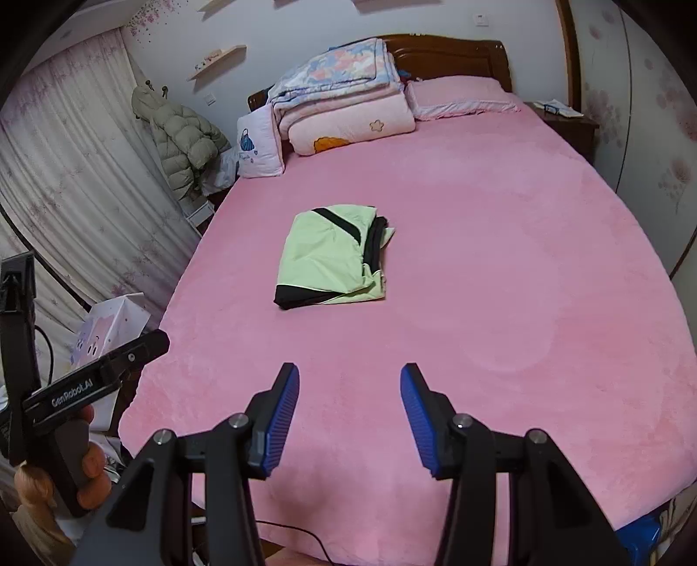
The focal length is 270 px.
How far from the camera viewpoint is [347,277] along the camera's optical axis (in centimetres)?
59.9

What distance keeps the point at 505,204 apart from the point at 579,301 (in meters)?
0.366

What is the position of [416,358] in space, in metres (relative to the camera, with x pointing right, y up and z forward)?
(0.130, -0.113, 0.497)

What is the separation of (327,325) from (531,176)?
32.71 inches

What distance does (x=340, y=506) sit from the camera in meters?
0.364

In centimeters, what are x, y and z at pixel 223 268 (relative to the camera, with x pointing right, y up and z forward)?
(-46.0, 11.4, 89.7)

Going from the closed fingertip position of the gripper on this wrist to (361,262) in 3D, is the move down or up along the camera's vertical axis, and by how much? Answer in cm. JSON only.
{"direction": "up", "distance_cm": 11.9}

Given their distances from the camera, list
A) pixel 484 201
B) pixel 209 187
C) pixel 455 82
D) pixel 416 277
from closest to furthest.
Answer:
pixel 416 277 → pixel 484 201 → pixel 455 82 → pixel 209 187

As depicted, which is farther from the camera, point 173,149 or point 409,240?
point 173,149

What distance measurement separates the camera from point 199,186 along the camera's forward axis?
1.677m

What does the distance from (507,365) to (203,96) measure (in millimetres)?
2523

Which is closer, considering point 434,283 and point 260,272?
point 434,283

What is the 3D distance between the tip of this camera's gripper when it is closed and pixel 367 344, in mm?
425

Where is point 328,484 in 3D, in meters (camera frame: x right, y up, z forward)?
(-0.038, -0.333, 0.396)

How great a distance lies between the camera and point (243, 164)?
4.227 feet

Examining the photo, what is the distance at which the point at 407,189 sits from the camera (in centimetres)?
81.6

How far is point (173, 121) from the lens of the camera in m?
1.174

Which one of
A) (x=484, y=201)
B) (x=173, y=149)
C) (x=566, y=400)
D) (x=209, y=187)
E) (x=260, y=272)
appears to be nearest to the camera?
(x=566, y=400)

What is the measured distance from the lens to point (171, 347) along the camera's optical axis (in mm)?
761

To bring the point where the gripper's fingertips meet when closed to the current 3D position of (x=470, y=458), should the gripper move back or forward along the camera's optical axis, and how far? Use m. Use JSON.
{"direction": "back", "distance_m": 0.070}

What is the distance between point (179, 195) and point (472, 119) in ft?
6.283

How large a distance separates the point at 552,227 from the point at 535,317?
0.311m

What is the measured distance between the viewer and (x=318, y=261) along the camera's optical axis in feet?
2.093

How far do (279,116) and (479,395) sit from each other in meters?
1.401

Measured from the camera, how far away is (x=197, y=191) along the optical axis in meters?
1.724

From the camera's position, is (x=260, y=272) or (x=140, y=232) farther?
(x=140, y=232)

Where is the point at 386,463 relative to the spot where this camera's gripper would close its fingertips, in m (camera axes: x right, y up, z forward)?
(0.062, -0.245, 0.265)
